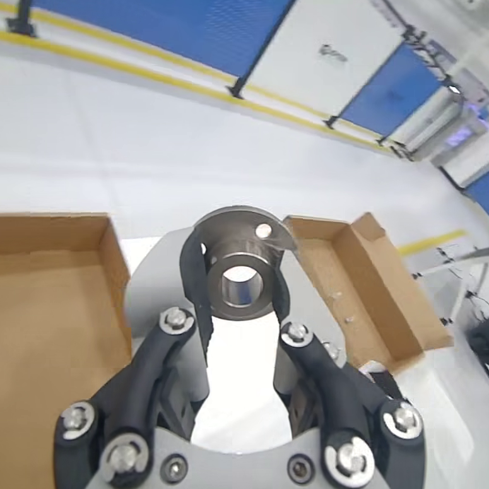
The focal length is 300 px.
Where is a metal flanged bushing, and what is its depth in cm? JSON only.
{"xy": [245, 241], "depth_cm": 13.1}
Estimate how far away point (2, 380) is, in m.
0.280
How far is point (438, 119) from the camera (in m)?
4.439
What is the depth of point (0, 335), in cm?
29.7
